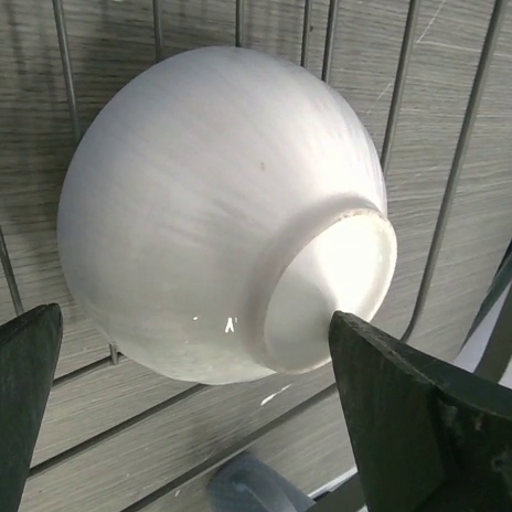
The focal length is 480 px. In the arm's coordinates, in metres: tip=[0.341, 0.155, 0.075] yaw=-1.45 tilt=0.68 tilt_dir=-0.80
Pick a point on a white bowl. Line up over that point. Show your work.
White bowl: pixel (226, 231)
Where the gripper would land: (191, 320)
Gap right in the picture ≈ 0.001 m
Gap up in the picture ≈ 0.036 m
Picture right, in the arm's axes = (cos(yaw), sin(yaw)) = (cos(-1.45), sin(-1.45)) = (0.121, -0.993)
Picture up, in the arm's axes = (-sin(yaw), cos(yaw)) = (0.993, 0.121)
Move = gap right × picture right + gap up × picture up = 0.001 × (0.121, -0.993) + 0.036 × (0.993, 0.121) = (0.036, 0.003) m
Target = tip + move = (0.341, 0.155) + (0.036, 0.003) = (0.377, 0.158) m
Distance to move = √(0.036² + 0.003²) = 0.036 m
Already lined up (within 0.02 m)? 0.036 ≥ 0.02, so no
